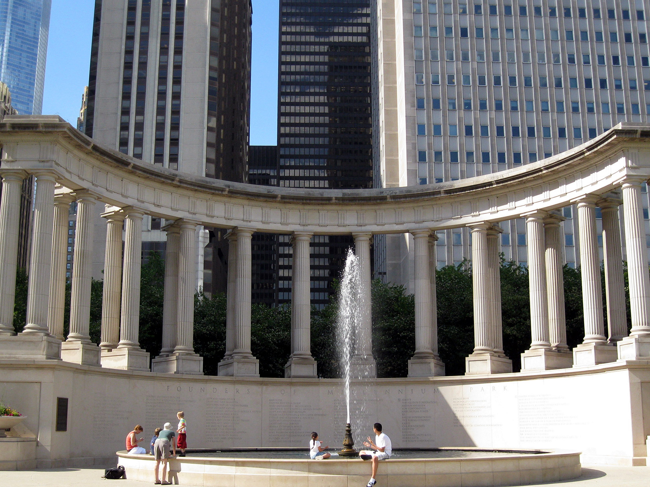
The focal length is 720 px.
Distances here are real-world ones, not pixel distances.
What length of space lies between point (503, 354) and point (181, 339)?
22549 mm

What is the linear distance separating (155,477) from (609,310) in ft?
100

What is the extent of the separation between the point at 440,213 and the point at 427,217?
3.40 ft

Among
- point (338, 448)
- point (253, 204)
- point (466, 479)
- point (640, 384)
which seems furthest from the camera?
point (253, 204)

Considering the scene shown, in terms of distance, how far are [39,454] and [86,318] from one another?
9.76 metres

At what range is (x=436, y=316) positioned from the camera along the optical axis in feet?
171

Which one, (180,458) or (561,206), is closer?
(180,458)

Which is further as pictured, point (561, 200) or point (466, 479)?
point (561, 200)

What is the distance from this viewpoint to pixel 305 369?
5117cm

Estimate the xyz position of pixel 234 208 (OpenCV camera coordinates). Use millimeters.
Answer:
(-6699, -2615, 53058)

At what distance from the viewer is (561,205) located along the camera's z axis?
46.8m

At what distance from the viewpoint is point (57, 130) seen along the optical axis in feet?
133

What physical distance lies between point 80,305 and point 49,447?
9923 millimetres

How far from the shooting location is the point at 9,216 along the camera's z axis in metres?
39.6

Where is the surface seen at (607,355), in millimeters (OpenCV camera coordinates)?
(16627, 6589, 41879)

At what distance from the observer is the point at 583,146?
144 ft

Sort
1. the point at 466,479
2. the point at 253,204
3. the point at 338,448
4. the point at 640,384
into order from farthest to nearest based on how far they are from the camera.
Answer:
the point at 253,204
the point at 338,448
the point at 640,384
the point at 466,479

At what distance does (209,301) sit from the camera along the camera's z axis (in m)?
79.8

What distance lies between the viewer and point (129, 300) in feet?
153

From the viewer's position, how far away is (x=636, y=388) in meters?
37.6

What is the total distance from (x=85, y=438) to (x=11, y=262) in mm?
10629

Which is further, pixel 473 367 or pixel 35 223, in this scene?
pixel 473 367

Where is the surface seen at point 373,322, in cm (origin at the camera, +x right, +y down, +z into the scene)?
(487, 793, 7206)
